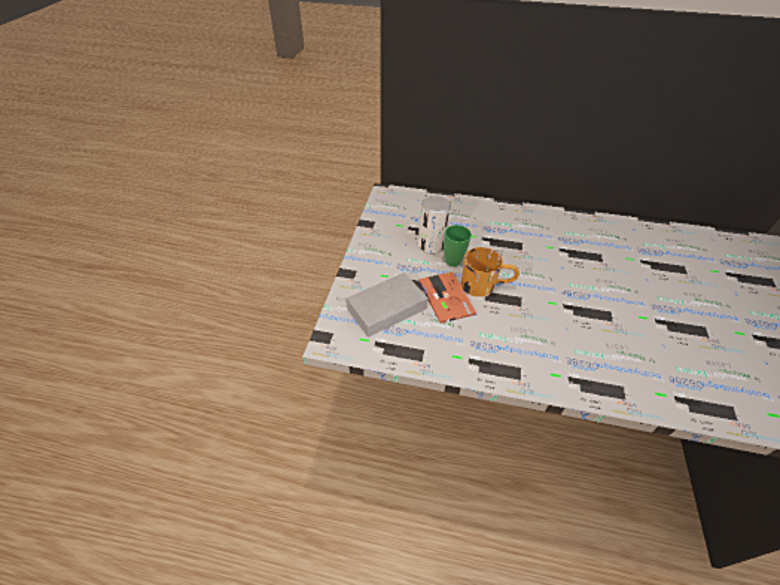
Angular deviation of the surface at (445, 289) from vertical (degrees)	89
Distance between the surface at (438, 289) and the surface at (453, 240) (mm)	135
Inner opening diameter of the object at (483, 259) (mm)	76
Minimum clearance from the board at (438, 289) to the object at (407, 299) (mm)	12
